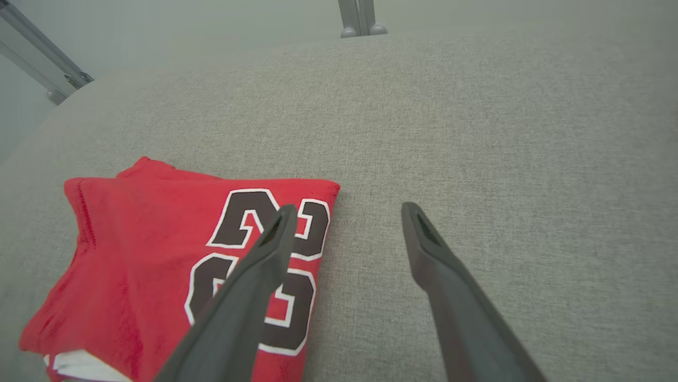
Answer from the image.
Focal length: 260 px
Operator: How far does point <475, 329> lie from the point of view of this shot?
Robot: 6.0 centimeters.
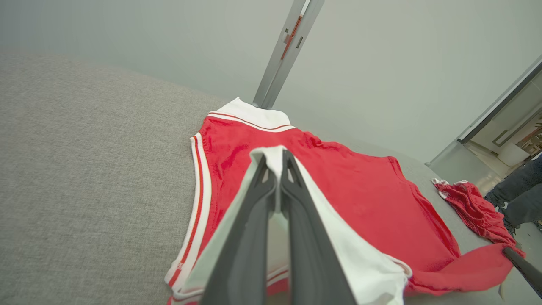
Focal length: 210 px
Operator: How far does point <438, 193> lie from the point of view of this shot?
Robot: 47.5 centimeters.
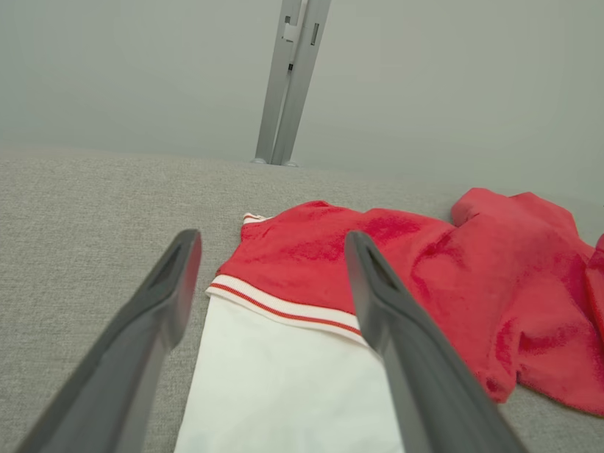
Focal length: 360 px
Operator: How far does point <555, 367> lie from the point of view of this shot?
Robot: 23.4 centimeters.
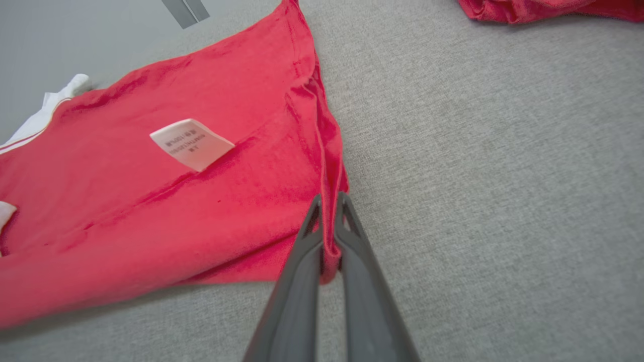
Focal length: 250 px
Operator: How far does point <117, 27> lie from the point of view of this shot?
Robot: 55.7 centimeters.
